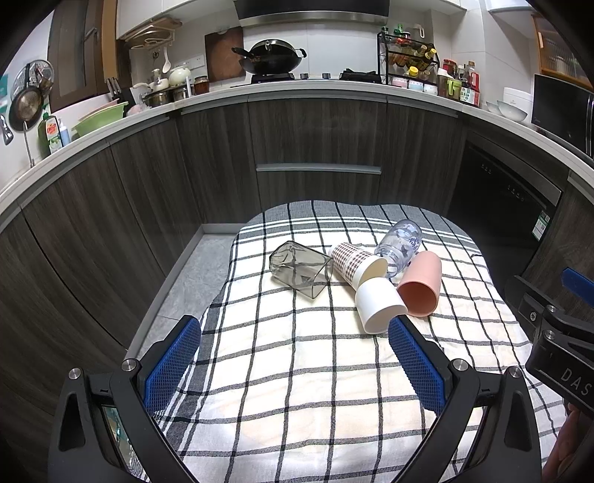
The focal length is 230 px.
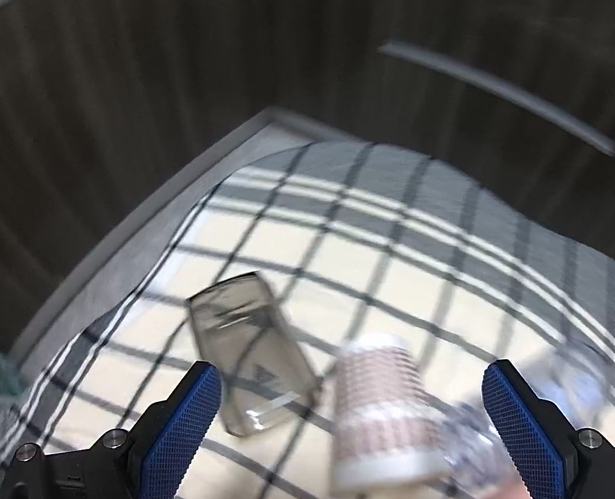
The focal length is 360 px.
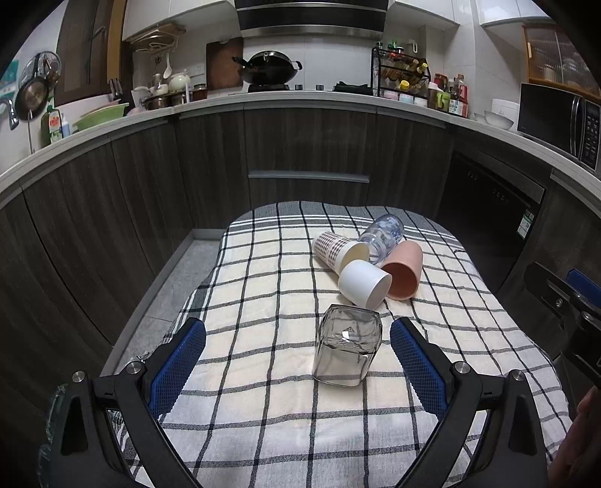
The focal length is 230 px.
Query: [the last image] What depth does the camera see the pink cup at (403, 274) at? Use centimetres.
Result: 35.5
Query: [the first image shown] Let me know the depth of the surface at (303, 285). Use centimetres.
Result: 39.1
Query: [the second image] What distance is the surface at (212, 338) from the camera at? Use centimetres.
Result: 26.2
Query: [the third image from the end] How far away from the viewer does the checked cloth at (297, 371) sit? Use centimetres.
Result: 27.5
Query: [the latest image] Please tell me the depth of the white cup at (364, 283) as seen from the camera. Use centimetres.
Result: 31.3
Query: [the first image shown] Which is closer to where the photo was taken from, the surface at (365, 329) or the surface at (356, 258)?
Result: surface at (365, 329)
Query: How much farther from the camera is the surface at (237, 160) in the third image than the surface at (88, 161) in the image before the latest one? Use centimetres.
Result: 33.6
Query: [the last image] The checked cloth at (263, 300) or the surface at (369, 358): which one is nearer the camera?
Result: surface at (369, 358)
